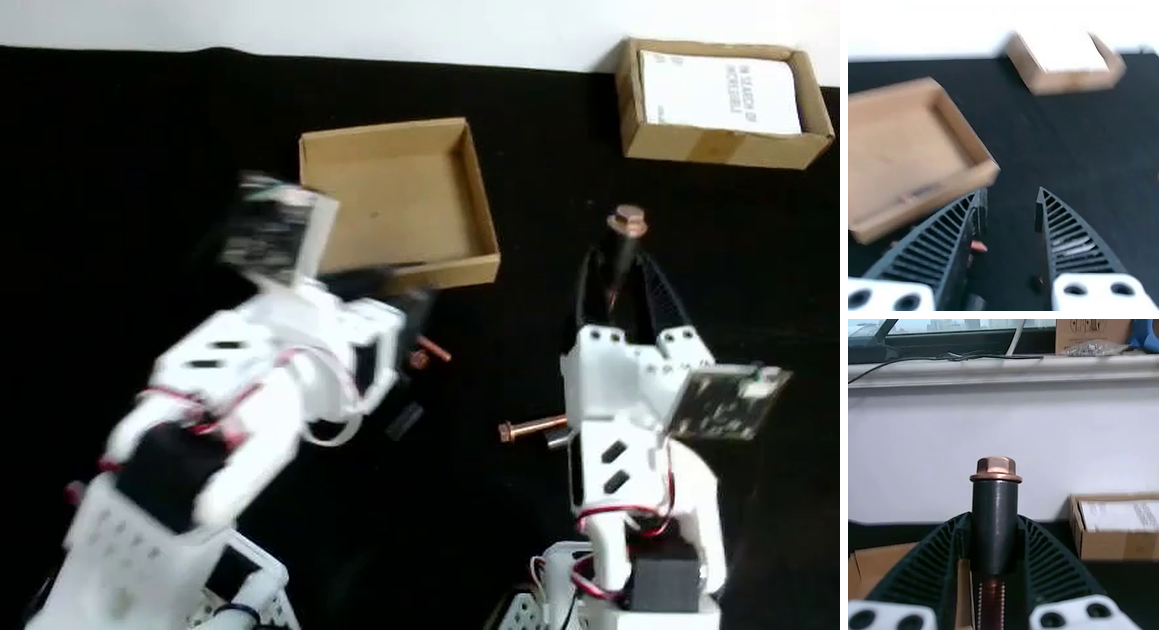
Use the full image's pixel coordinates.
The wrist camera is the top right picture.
As seen in the photo, which lies farther from the camera: the point at (1092, 265) or the point at (968, 209)? the point at (968, 209)
Measure the straight-line distance from the point at (1092, 265) to the point at (1084, 132). Report lengths in mm. 391 millimeters
Which object, the point at (960, 251) or the point at (1121, 161), has more distance to the camera? the point at (1121, 161)
Distance of the point at (1084, 132) from camera < 330 millimeters? Return a boolean. false
distance the point at (1121, 161) and the point at (968, 209)
Report lengths in mm. 379 millimeters
what depth is the point at (1062, 291) at
Report lengths in mm. 73 millimeters
How far is the point at (1088, 182) from me, looking through this camera, in mm? 398 millimeters
